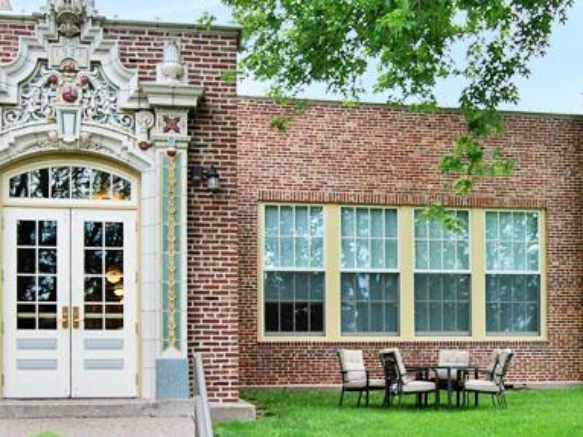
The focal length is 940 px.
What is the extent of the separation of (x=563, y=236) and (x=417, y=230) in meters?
3.01

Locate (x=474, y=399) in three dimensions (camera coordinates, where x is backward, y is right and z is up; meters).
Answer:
(-15.78, 3.06, -3.03)

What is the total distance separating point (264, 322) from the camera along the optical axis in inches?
668

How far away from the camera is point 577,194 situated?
18.5 metres

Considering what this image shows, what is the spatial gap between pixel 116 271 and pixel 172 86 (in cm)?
240

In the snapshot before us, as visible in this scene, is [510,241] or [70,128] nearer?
[70,128]

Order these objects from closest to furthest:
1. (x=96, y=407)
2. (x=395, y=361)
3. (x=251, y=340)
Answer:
(x=96, y=407) < (x=395, y=361) < (x=251, y=340)

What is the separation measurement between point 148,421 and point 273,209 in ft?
23.2

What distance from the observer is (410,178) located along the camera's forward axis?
1767 cm

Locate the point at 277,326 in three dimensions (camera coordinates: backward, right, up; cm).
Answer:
(-1710, -25, -196)

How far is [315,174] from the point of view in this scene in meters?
17.3

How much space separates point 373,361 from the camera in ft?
56.7

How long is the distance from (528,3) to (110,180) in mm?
6403

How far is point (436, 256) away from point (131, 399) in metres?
8.05

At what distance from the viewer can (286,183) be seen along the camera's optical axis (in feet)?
56.2

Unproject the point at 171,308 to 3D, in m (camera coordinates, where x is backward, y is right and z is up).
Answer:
(-11.53, -1.47, -1.10)

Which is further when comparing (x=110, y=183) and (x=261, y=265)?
(x=261, y=265)

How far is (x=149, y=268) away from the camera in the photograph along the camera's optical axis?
38.1ft

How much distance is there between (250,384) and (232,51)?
7005 millimetres

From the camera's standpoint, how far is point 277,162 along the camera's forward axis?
1716 cm

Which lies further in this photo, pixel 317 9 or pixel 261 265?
pixel 261 265

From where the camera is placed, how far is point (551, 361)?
59.7 feet

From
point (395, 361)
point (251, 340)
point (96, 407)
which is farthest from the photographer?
point (251, 340)
